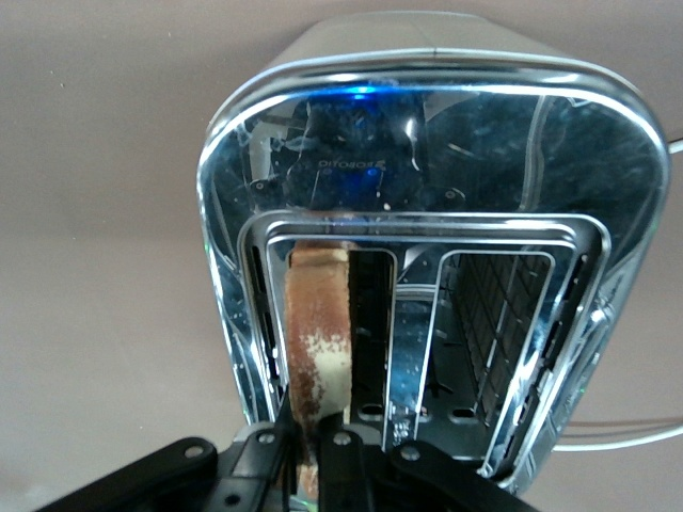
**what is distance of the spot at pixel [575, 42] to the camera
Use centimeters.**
The depth is 25.5 cm.

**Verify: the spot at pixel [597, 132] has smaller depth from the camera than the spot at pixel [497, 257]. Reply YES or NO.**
YES

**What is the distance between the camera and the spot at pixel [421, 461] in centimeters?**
That's 10.5 cm.

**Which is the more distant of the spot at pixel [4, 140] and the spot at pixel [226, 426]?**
Farther: the spot at pixel [226, 426]

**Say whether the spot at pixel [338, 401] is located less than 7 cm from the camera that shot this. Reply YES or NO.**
NO

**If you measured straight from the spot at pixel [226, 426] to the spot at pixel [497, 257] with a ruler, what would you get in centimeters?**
Around 44.3 cm.

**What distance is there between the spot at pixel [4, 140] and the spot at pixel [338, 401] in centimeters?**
Straight line: 34.6 cm.

